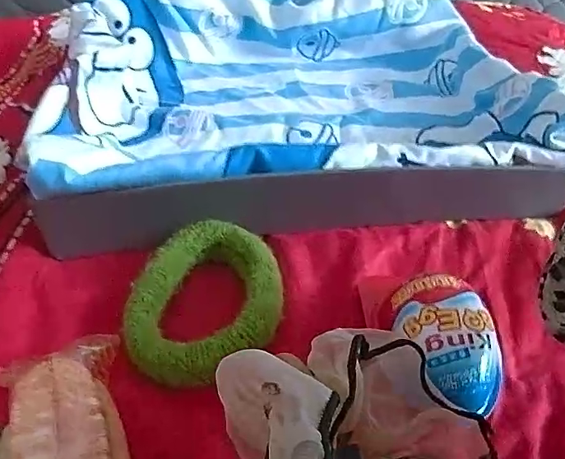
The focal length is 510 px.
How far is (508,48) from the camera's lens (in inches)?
18.33

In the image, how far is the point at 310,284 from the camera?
0.771 feet

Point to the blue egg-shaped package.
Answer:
(450, 351)

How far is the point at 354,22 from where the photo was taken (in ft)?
1.27

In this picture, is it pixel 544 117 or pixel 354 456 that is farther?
pixel 544 117

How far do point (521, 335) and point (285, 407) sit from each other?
150 mm

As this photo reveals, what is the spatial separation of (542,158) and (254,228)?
0.526ft

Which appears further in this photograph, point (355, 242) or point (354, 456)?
point (355, 242)

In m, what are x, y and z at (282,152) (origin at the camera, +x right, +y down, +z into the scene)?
(0.000, -0.037, 0.241)

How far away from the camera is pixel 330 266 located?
24.4 cm

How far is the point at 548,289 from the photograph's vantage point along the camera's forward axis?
137mm

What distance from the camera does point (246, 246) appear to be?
235mm

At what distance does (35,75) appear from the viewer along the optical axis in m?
0.38

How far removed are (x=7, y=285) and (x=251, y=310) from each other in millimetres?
129

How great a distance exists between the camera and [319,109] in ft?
1.15

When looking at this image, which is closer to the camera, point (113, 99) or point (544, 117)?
point (544, 117)

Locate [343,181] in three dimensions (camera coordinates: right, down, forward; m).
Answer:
(0.029, -0.024, 0.247)

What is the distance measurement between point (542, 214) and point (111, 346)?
251mm
